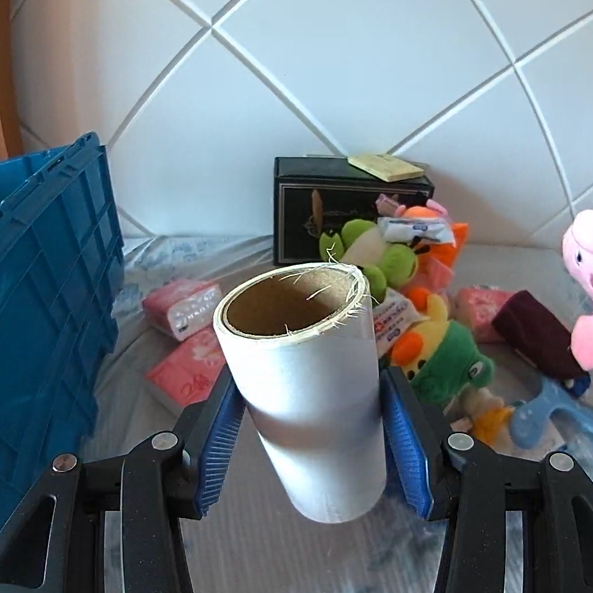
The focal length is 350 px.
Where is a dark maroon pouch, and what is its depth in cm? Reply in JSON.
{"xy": [538, 337], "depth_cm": 46.3}
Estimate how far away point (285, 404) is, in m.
0.094
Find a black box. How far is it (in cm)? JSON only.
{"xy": [350, 206], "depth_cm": 59.8}
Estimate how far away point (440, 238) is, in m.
0.478
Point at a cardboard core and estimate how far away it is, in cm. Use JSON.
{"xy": [304, 377], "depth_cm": 8.9}
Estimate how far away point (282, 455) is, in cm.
10.8
